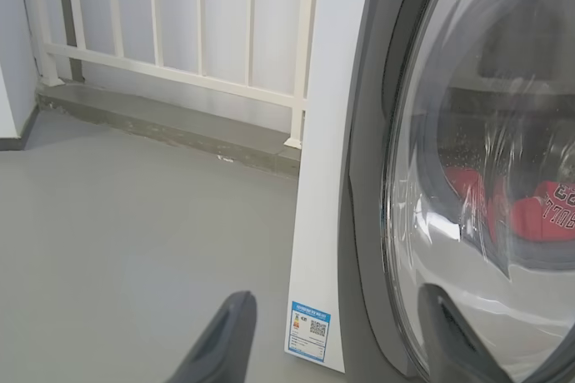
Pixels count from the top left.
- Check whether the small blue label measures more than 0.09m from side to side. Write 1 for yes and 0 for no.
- 0
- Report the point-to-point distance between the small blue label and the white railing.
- Somewhere around 0.999m.
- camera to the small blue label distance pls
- About 0.626m.
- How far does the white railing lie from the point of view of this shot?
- It's about 1.178m away.
